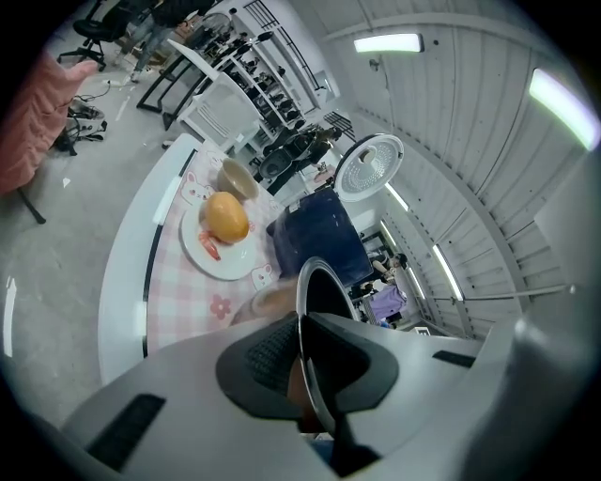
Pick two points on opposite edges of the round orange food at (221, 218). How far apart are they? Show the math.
Physical size ≈ 6.5 cm
Edge pixels: (206, 226), (243, 208)
Size in the image = √((243 − 206)² + (226 − 208)²) = 41 px
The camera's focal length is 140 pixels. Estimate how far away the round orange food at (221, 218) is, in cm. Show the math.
Distance = focal length × physical size ÷ size in the image = 140 × 6.5 ÷ 41 = 22.2 cm
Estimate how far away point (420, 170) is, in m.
2.13
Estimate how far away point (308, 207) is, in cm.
32.7
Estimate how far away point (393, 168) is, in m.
0.42
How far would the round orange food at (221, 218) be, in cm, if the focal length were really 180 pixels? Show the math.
Distance = focal length × physical size ÷ size in the image = 180 × 6.5 ÷ 41 = 28.5 cm
